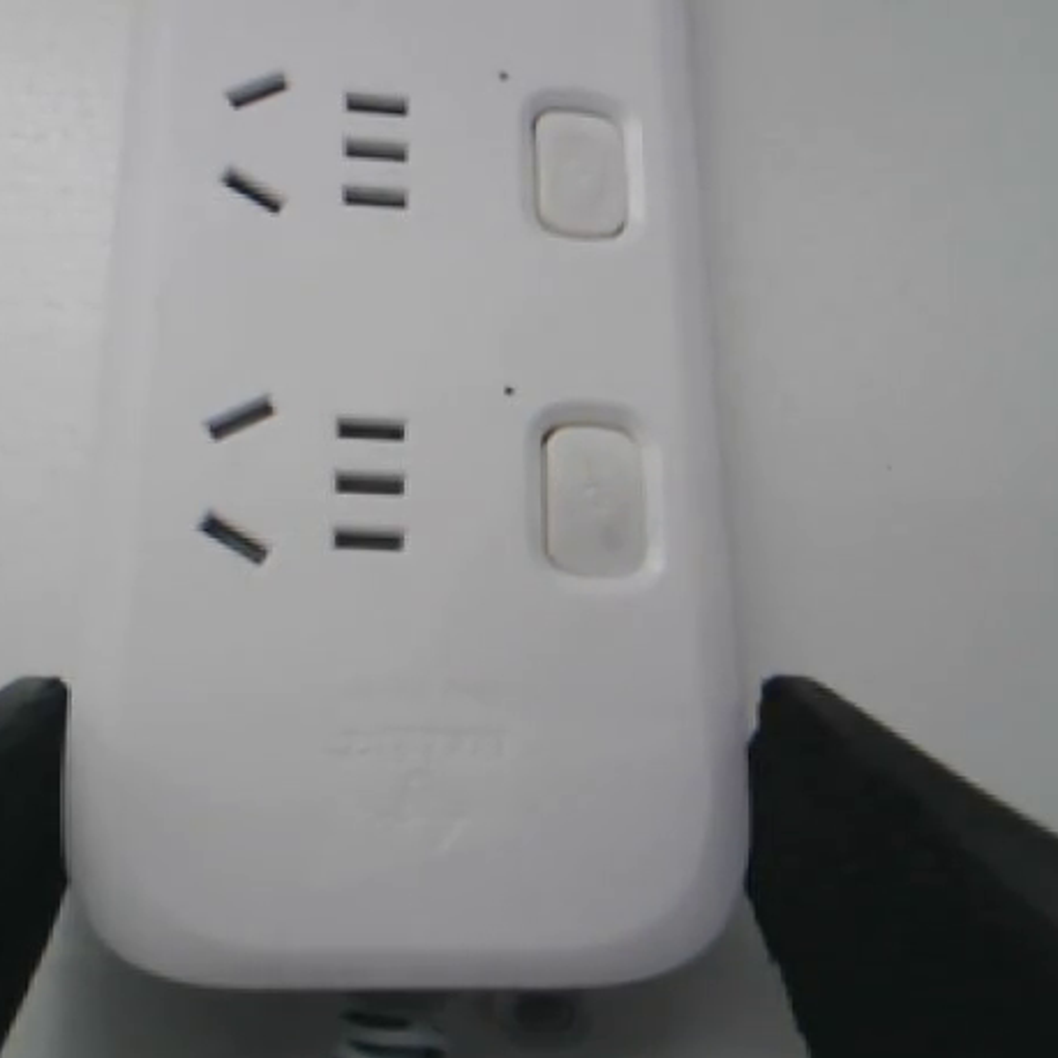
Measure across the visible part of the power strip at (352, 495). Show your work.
Real span ~ 6.7 cm
Edge pixels: (112, 495), (721, 495)
Span in pixels = 721 - 112 = 609 px
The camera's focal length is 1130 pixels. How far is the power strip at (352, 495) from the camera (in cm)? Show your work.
Distance = focal length * real span / span in pixels = 1130 * 6.7 / 609 = 12.4 cm
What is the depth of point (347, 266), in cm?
12.8
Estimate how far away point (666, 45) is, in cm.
14.6
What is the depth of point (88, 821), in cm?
10.4
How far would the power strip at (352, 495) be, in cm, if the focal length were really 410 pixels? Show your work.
Distance = focal length * real span / span in pixels = 410 * 6.7 / 609 = 4.5 cm
